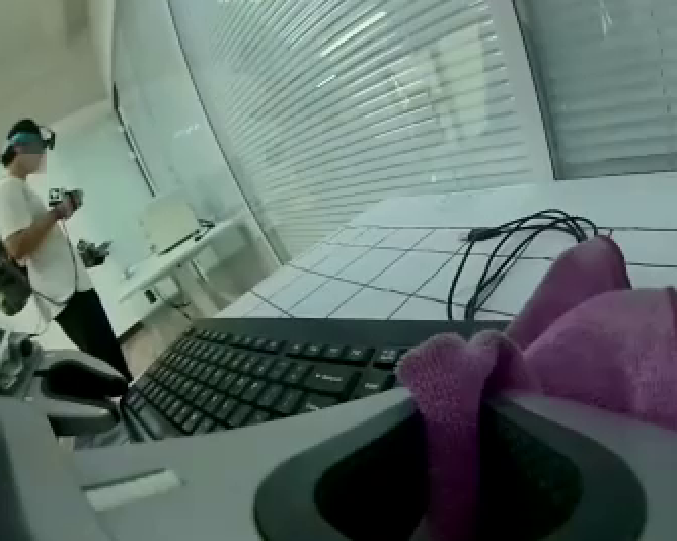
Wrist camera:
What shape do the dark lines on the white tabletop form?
The dark lines form a grid of four-sided cells.

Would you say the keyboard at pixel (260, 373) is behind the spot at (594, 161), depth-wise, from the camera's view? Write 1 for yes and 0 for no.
0

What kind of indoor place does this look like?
An office with glass partitions

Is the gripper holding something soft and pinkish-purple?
Yes, a pinkish-purple fabric item is caught in the gripper.

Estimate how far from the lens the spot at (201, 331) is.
Approximately 34.4 cm.

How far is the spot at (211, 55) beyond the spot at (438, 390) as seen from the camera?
Approximately 79.2 cm.

